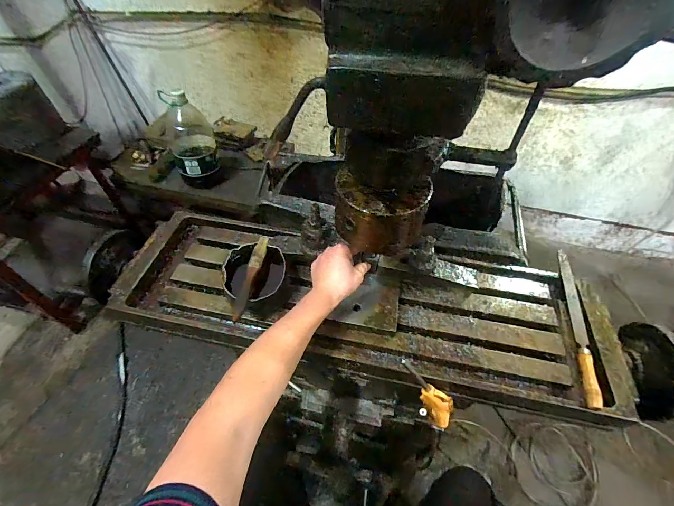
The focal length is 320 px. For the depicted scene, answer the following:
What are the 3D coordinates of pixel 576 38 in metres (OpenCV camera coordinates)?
(0.147, -0.131, 0.206)

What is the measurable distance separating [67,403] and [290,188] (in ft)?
4.18

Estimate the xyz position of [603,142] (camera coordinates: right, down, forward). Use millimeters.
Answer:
(1139, -468, 1429)

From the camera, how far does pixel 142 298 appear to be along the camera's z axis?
22.08 inches

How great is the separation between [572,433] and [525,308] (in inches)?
39.97

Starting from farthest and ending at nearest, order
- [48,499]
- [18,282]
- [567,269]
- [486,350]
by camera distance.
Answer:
[18,282]
[48,499]
[567,269]
[486,350]

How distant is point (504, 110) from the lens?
55.84 inches

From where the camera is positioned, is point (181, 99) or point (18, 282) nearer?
point (181, 99)

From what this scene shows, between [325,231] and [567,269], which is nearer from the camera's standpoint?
[325,231]

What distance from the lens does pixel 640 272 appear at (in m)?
1.79

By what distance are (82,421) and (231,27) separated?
175.8 centimetres

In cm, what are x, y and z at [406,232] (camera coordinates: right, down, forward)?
(9.1, -2.6, 42.8)

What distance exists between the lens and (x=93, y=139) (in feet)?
5.47

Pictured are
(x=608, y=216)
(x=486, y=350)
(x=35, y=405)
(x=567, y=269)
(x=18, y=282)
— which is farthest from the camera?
(x=608, y=216)

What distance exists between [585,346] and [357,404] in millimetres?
380

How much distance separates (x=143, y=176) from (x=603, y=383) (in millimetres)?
1796

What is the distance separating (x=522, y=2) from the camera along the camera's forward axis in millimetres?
211

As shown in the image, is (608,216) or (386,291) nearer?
(386,291)

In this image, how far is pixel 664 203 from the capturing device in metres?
1.57

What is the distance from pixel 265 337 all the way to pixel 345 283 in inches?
5.75

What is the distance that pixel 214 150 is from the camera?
1390 mm

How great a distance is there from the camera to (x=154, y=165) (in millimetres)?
1536

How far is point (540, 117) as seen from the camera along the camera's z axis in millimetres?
1418
